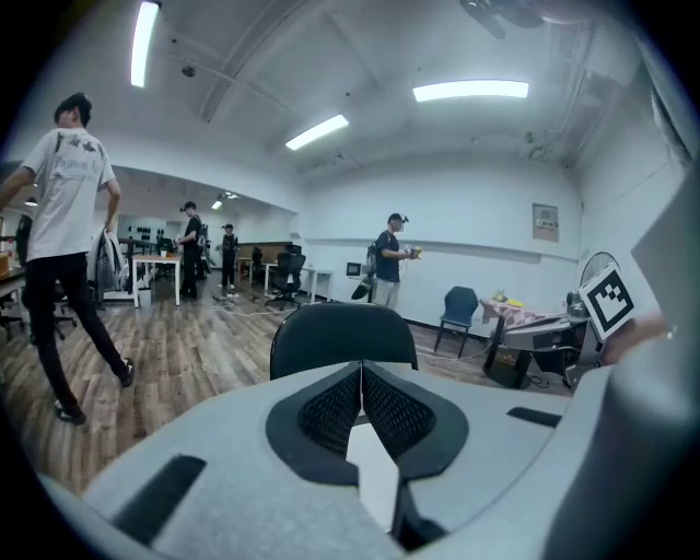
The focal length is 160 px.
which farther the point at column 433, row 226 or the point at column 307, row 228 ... point at column 307, row 228
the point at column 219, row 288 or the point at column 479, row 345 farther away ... point at column 219, row 288
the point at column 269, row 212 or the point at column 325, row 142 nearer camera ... point at column 325, row 142
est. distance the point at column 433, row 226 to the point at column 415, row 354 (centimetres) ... 248
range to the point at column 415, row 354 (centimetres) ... 50
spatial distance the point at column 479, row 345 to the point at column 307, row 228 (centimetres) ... 423
